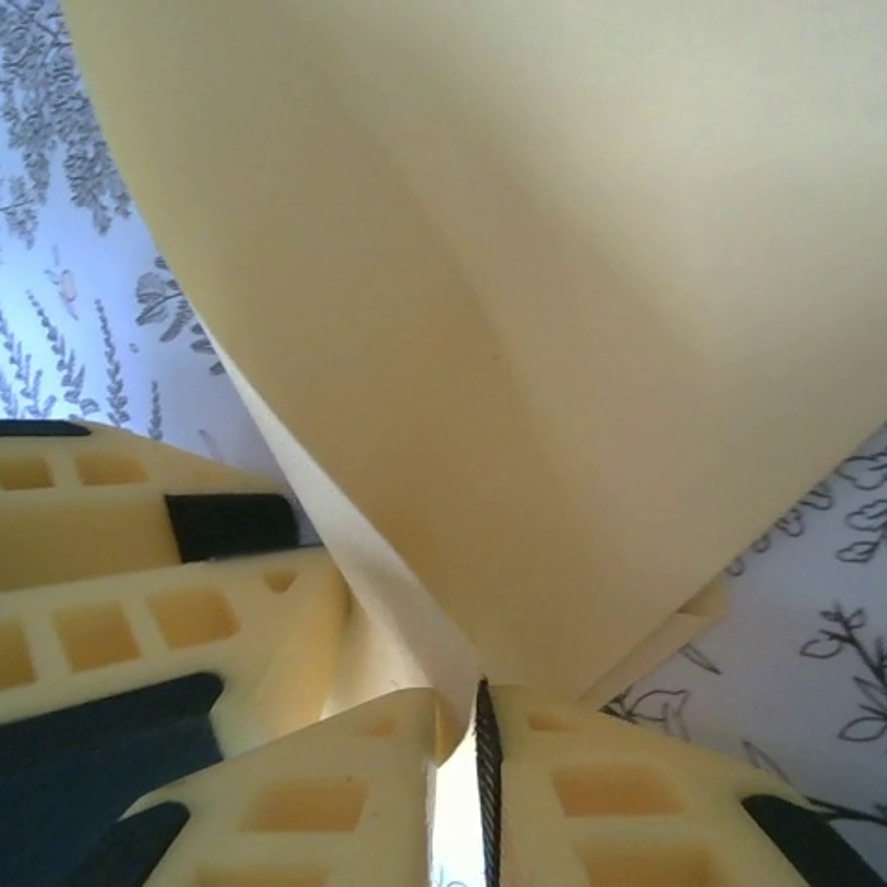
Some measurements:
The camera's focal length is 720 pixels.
The yellow paper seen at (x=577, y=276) sits 5.7 cm from the gripper's fingertips.
